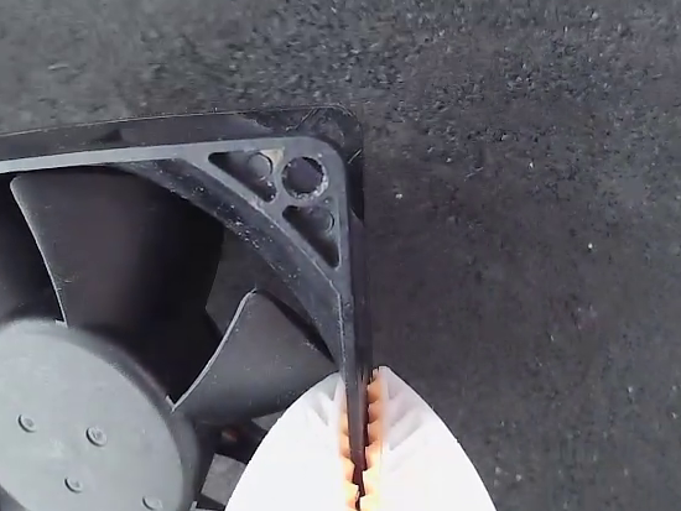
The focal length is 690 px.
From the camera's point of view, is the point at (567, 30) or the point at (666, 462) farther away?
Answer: The point at (666, 462) is deeper.
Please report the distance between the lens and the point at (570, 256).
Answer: Somewhere near 14.9 centimeters.
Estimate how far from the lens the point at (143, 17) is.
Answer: 14.3 centimeters from the camera.
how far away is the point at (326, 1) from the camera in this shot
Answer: It's roughly 13.7 centimeters from the lens.
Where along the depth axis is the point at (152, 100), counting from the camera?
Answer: Somewhere near 15.0 centimeters.
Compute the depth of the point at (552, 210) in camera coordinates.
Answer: Its depth is about 14.6 centimeters.
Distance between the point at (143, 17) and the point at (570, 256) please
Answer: The distance is about 11.3 centimeters.
